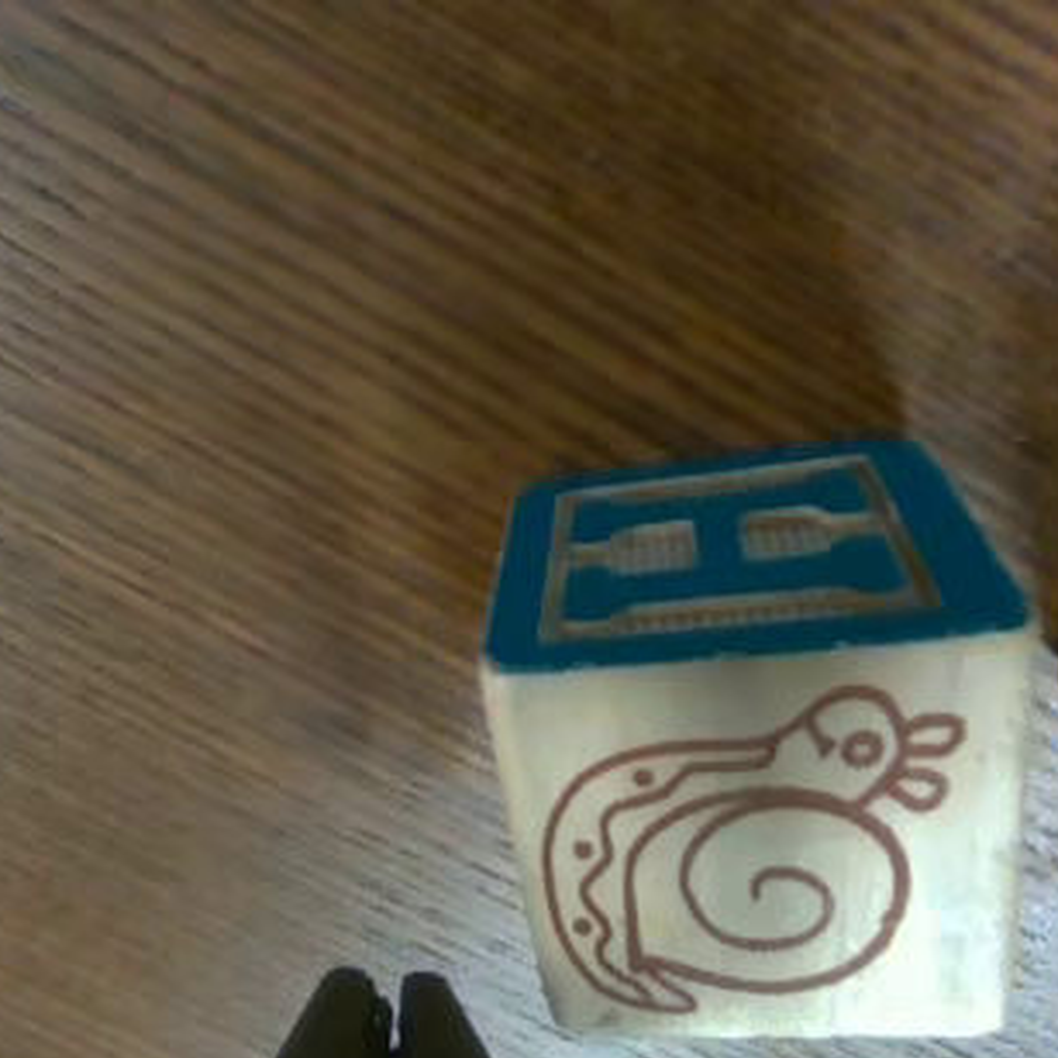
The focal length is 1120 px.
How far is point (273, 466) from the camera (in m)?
0.093
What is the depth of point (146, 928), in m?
0.124
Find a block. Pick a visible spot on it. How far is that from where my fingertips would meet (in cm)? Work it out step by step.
Where the fingertips would meet: pixel (377, 1028), depth ≈ 9.5 cm
Block: pixel (759, 639), depth ≈ 6.0 cm
Ahead = object depth − fingertip depth = 6.0 − 9.5 = -3.5 cm
Right of the fingertips ≈ 2.1 cm
Down from the fingertips ≈ -3.4 cm
Straight-line distance = √(ahead² + right² + down²) = √((-3.5)² + 2.1² + (-3.4)²) = 5.3 cm
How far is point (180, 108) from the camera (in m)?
0.081
